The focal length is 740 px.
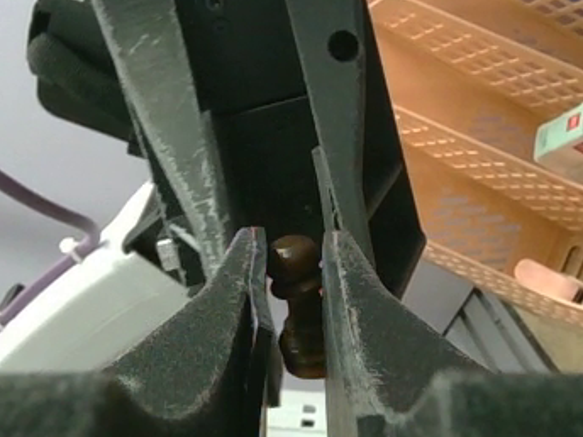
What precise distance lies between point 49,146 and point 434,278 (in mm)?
412

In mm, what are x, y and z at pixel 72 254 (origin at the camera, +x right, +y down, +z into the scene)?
(-121, 20, 411)

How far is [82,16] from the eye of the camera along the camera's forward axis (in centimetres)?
27.3

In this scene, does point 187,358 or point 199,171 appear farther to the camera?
point 199,171

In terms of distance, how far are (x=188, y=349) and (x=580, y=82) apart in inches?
20.58

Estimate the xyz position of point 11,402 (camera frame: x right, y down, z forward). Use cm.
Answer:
(-1.3, 0.8, 3.4)

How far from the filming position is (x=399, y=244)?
0.207 metres

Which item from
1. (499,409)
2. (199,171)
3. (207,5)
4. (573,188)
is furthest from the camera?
(573,188)

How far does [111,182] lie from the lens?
2.367 feet

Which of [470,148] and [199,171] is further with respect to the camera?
[470,148]

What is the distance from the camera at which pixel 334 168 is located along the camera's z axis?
17.0 centimetres

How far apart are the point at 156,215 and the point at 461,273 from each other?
346mm

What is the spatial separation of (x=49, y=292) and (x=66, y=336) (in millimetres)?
26

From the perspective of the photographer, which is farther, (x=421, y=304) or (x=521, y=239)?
(x=421, y=304)

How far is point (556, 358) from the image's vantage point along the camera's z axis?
62.6cm

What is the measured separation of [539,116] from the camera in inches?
25.16

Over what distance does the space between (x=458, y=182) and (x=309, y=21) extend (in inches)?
18.66

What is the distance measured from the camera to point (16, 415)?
0.111 ft

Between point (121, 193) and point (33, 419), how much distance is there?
0.711 meters

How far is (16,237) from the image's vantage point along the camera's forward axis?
2.438ft

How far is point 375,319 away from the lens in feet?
0.315

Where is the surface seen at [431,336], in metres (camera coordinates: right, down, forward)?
(0.017, 0.014, 0.092)

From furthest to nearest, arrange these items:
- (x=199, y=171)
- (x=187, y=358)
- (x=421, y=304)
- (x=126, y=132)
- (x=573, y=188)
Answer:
1. (x=421, y=304)
2. (x=573, y=188)
3. (x=126, y=132)
4. (x=199, y=171)
5. (x=187, y=358)
